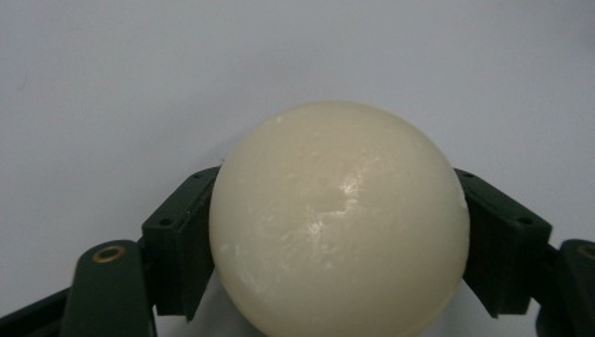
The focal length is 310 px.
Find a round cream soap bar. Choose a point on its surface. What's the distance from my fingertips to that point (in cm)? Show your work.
Where the fingertips would meet: pixel (323, 188), depth: about 11.4 cm
Round cream soap bar: pixel (340, 223), depth: about 6.4 cm
Forward = object depth - fingertip depth = 6.4 - 11.4 = -5.0 cm
Right of the fingertips: about -0.1 cm
Down from the fingertips: about 0.4 cm
Straight-line distance = sqrt(forward^2 + right^2 + down^2) = sqrt((-5.0)^2 + (-0.1)^2 + 0.4^2) = 5.0 cm
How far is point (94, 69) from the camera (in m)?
0.14
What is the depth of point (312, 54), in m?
0.14
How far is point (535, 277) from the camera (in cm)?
6.7
